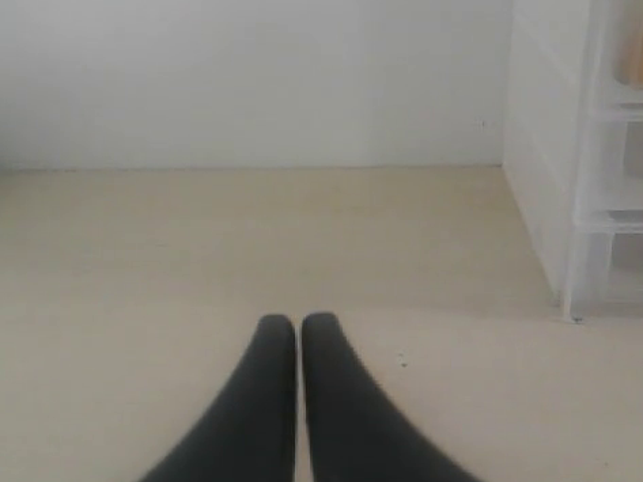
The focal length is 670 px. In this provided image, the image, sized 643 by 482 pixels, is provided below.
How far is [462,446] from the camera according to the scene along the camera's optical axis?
1.215ft

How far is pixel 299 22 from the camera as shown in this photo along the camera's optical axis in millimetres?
610

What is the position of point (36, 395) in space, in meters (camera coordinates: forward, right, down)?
(0.420, -0.177, 0.095)

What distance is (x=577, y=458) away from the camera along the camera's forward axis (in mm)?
361

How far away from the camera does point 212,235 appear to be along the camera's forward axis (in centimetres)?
58.8

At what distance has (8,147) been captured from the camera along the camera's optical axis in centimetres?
71.4

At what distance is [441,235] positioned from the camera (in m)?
0.571

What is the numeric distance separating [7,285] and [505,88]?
0.465 meters

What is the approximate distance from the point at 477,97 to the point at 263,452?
0.597 m

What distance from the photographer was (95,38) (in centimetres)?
63.9

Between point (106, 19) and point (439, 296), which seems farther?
point (106, 19)

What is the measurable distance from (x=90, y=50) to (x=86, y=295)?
0.885 ft

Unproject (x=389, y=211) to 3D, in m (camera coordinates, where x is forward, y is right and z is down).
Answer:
(0.614, 0.062, -0.028)

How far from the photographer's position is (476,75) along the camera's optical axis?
619mm

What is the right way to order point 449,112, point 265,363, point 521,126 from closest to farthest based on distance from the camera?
point 265,363, point 521,126, point 449,112

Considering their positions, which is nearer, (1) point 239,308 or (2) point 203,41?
(1) point 239,308

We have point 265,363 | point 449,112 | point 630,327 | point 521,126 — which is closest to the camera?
point 265,363

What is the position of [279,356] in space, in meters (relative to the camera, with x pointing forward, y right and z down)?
(0.100, -0.006, 0.017)

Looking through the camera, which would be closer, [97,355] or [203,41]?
[97,355]

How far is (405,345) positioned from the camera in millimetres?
445

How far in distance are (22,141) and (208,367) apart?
41.6 cm

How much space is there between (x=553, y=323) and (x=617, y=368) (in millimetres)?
50

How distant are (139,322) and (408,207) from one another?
0.265m
